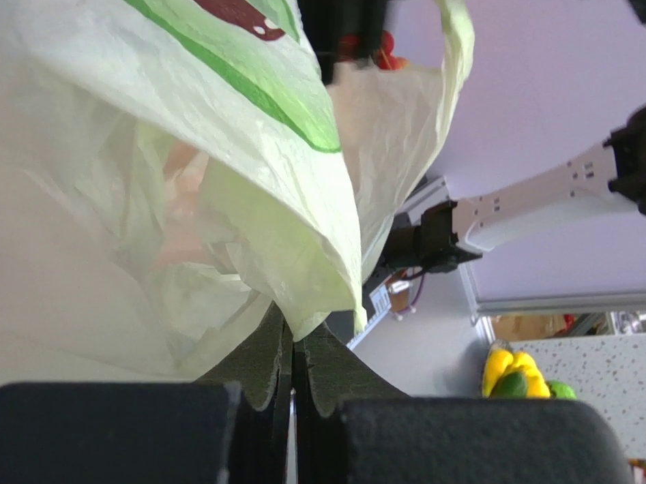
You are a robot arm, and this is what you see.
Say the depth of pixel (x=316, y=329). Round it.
11 cm.
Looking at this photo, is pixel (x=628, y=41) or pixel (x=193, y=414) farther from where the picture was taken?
Pixel (x=628, y=41).
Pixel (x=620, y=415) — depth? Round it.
219 cm.
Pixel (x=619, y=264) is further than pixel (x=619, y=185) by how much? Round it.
39 cm.
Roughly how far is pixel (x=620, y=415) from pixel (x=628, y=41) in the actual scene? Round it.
212 cm.
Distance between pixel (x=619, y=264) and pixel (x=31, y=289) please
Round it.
88 cm.
